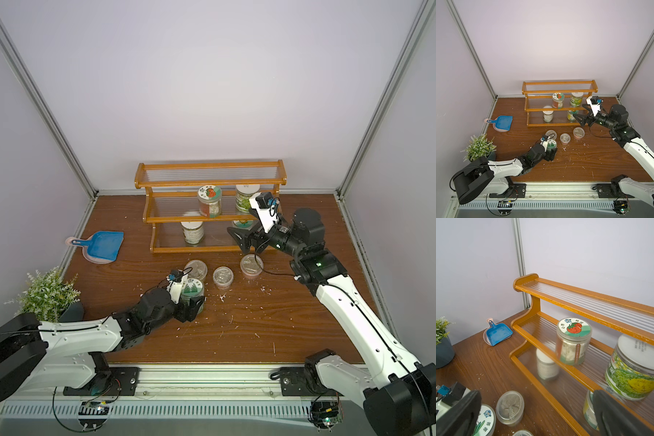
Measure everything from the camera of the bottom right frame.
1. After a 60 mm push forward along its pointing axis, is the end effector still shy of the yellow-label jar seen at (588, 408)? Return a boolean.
true
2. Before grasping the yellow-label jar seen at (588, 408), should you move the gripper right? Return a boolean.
true
